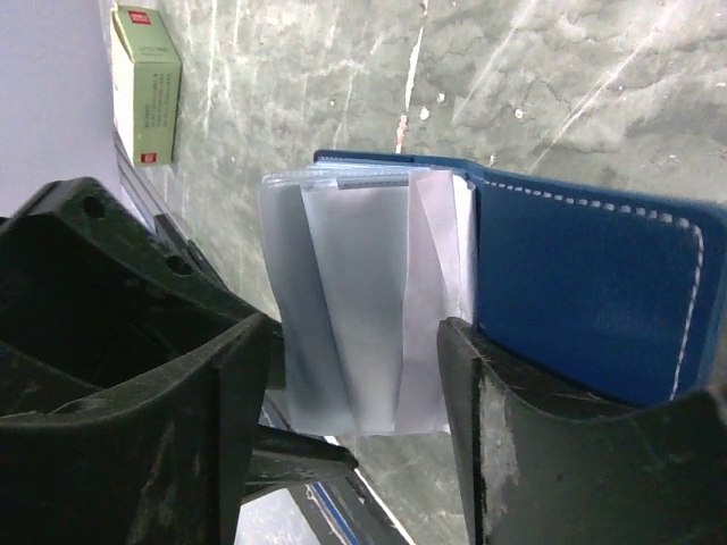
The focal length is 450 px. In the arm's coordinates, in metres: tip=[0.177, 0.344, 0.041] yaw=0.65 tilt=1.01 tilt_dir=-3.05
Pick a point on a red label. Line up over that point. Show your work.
Red label: pixel (140, 17)
Spot straight below the gripper: (362, 319)
Error right in the picture: about -0.282 m
Error up in the picture: about 0.111 m
Picture right, in the arm's axes = (cos(yaw), sin(yaw)) = (cos(0.65), sin(0.65)) = (0.796, 0.605)
Picture up, in the arm's axes = (-sin(yaw), cos(yaw)) = (-0.605, 0.796)
Move = error right * picture right + error up * picture up = -0.282 * (0.796, 0.605) + 0.111 * (-0.605, 0.796) = (-0.292, -0.082) m
Goal = tip + move = (0.177, 0.344) + (-0.292, -0.082) = (-0.115, 0.262) m
Distance to move = sqrt((-0.292)^2 + (-0.082)^2) = 0.303 m
Already lined up (within 0.02 m)? 0.303 >= 0.02, so no
